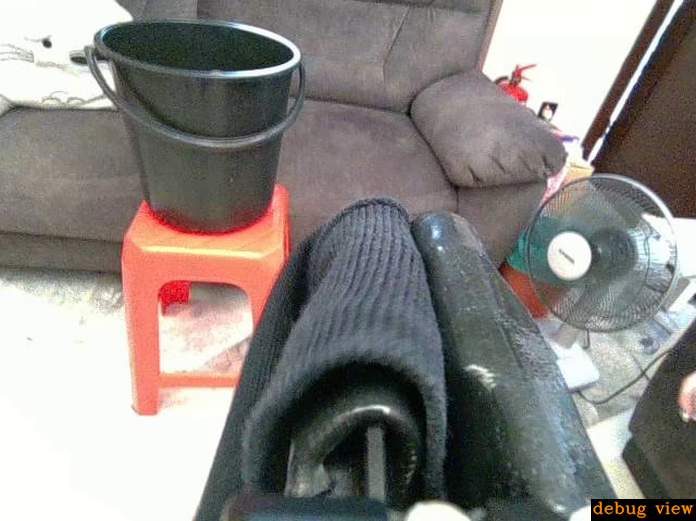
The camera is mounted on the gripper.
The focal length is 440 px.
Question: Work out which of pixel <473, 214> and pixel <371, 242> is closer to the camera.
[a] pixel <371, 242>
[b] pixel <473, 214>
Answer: a

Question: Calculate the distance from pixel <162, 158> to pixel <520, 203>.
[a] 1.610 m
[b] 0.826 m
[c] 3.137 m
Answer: b

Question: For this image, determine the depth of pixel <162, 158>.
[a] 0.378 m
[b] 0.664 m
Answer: b

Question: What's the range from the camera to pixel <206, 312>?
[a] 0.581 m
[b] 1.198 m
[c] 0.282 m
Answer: b

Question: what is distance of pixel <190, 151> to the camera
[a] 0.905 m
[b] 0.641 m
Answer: b

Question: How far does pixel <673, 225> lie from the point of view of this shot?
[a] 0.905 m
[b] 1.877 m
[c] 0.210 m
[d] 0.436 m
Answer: a

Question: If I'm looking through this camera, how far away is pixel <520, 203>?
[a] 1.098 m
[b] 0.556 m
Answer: a

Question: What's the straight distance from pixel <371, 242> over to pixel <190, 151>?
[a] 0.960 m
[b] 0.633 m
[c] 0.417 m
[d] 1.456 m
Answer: b

